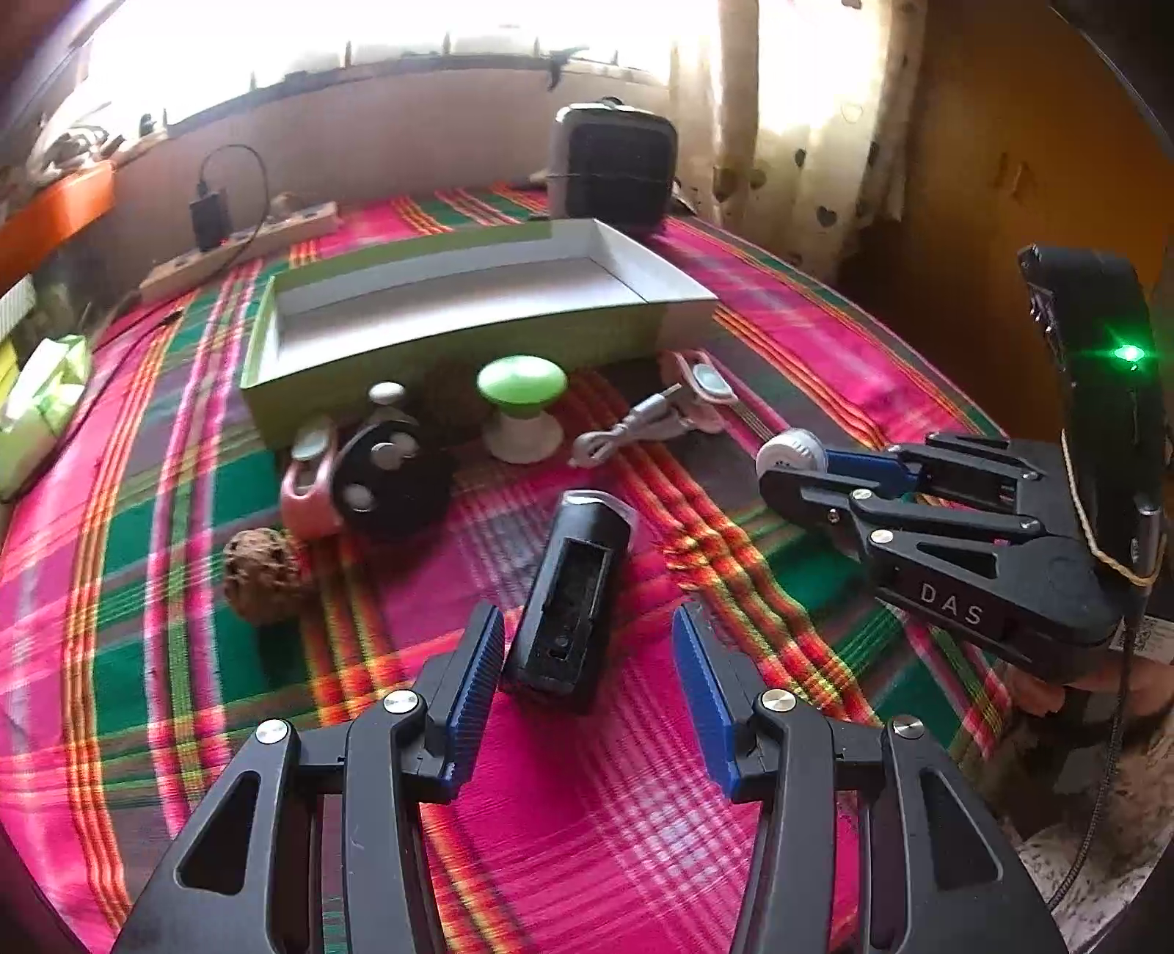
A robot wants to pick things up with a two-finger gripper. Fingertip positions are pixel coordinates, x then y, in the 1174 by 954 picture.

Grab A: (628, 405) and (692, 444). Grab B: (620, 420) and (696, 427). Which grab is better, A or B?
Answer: A

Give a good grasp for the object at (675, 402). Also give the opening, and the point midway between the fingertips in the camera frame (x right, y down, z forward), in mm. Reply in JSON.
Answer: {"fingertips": [[623, 403], [702, 442]], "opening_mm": 40, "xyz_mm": [34, -34, 196]}

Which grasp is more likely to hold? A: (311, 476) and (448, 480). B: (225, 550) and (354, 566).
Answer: B

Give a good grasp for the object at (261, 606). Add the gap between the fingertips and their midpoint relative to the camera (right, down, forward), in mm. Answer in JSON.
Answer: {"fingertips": [[218, 586], [338, 598]], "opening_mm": 52, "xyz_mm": [-104, 31, 122]}

